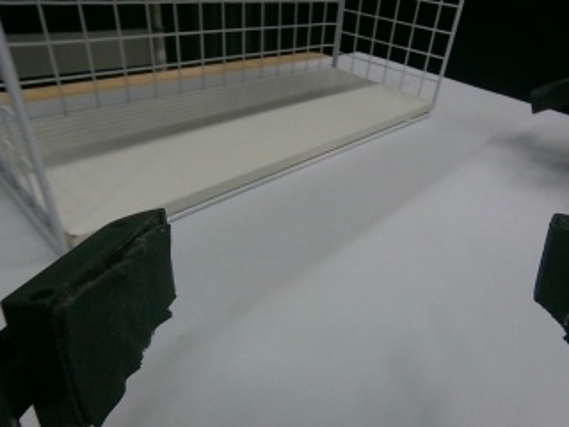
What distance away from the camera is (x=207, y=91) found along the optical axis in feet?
1.272

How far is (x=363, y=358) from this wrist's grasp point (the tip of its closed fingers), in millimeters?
81

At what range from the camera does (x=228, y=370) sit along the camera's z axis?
159 millimetres

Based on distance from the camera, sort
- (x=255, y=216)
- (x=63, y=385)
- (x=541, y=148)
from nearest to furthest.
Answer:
(x=63, y=385)
(x=255, y=216)
(x=541, y=148)

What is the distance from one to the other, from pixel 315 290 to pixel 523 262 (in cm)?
13.6

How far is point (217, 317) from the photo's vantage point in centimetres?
18.0

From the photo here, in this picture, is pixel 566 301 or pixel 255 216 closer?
pixel 566 301

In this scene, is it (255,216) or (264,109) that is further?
(264,109)

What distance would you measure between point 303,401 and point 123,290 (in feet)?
0.340

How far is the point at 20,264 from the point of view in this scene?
0.659 ft

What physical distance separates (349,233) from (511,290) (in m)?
0.098

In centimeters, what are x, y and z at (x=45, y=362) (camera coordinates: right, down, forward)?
(-3.4, 2.1, 5.8)

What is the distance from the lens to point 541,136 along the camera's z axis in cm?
40.9

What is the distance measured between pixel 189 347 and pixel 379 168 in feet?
0.702

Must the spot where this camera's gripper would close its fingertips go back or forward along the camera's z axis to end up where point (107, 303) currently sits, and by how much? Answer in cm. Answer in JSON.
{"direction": "back", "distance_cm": 4.3}

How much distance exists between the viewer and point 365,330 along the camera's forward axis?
7.05 inches

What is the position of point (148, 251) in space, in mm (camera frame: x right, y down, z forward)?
(-28, 8, 81)

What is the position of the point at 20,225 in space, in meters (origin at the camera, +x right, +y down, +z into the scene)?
(-0.146, 0.006, 0.226)

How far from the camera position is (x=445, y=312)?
191 mm

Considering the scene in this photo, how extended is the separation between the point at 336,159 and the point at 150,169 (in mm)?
149

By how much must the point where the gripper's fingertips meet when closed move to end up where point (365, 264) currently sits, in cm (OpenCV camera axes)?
(2.6, 2.2, 10.6)

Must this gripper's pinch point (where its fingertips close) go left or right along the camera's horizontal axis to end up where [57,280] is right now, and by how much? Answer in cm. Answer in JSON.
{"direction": "left", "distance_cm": 5.5}

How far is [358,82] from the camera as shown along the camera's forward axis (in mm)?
464

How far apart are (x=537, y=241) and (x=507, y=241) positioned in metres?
0.023

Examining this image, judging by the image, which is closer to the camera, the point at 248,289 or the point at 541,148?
the point at 248,289

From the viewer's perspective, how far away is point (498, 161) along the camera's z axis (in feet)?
1.145

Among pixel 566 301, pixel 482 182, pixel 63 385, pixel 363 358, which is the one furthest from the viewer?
pixel 482 182
